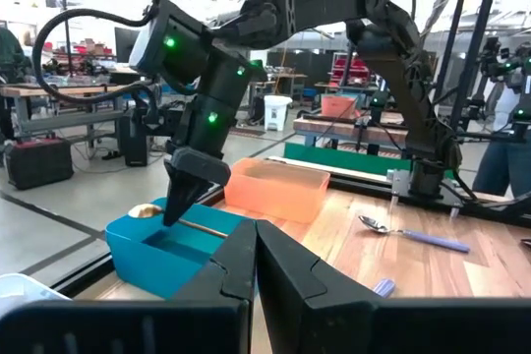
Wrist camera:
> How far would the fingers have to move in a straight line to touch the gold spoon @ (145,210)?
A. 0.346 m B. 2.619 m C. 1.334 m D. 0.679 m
A.
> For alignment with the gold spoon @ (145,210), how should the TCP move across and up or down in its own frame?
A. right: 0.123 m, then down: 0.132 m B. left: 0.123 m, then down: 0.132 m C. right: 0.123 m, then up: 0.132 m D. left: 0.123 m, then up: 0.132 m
B.
